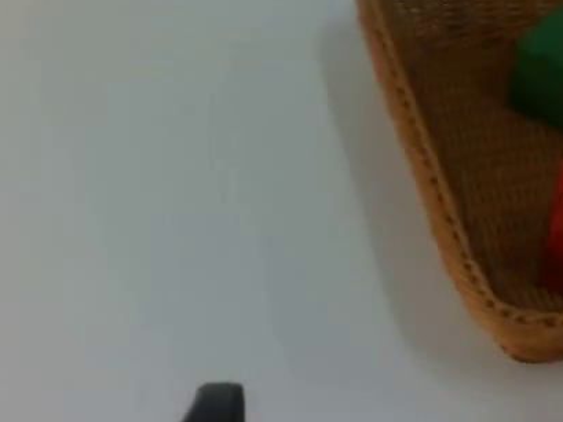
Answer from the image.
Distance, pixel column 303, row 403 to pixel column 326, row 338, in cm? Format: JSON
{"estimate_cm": 3.9}
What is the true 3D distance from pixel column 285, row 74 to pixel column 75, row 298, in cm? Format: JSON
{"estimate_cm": 21.8}
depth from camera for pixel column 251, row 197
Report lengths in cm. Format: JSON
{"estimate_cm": 51.5}
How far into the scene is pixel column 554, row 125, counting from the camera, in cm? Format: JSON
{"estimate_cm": 52.4}
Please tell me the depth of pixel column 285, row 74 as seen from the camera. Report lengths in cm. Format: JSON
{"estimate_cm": 58.5}
